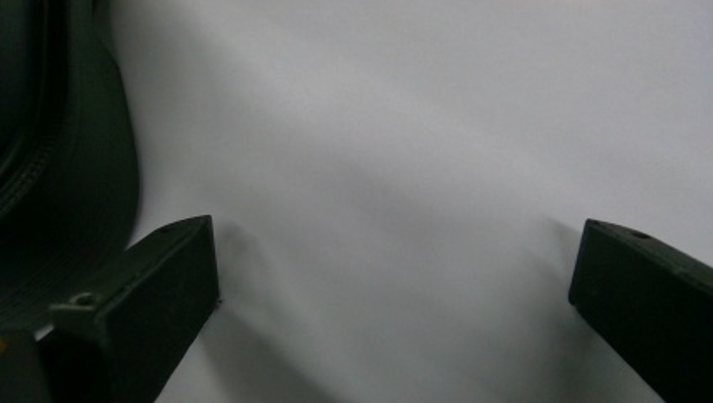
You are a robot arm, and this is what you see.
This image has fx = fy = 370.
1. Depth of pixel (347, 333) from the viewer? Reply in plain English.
The range from the camera to pixel (347, 333) is 108 mm.
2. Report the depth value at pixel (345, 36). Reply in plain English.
Looking through the camera, pixel (345, 36) is about 151 mm away.
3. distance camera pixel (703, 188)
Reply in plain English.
In this image, the depth of pixel (703, 188) is roughly 121 mm.
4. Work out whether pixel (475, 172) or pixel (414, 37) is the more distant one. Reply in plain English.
Of pixel (475, 172) and pixel (414, 37), the camera is farther from pixel (414, 37).
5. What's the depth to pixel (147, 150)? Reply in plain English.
The range from the camera to pixel (147, 150) is 134 mm.
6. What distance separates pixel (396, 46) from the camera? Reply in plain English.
The camera sees pixel (396, 46) at a depth of 148 mm.
